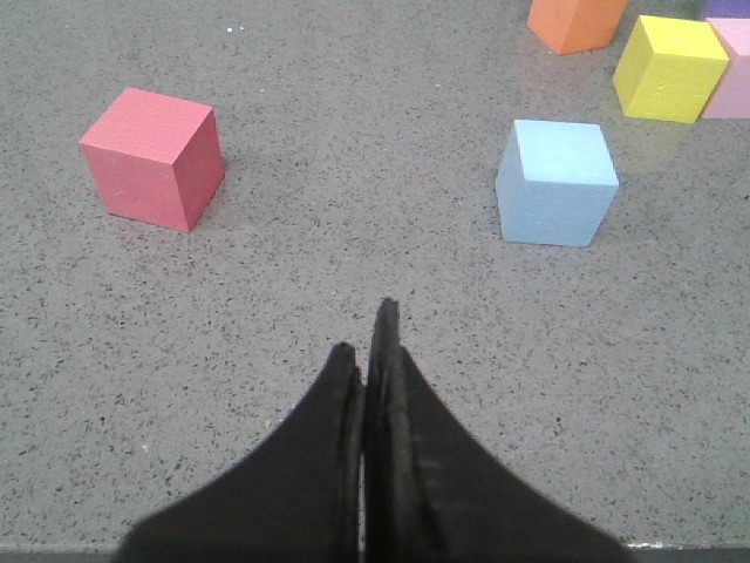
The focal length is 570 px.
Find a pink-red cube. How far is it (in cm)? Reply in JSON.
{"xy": [152, 151], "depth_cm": 34.5}
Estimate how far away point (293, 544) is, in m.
0.05
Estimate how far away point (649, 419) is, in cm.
31.9
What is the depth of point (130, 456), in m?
0.29
